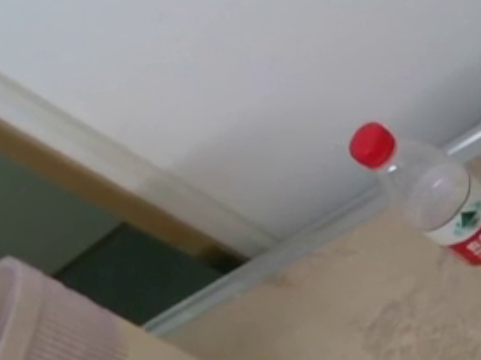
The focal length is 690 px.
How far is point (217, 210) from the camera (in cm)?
91.5
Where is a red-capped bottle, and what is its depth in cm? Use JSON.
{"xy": [436, 193], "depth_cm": 52.4}
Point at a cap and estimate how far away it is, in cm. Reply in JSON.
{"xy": [373, 144], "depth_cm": 49.4}
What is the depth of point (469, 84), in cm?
72.9
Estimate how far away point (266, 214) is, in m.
0.915
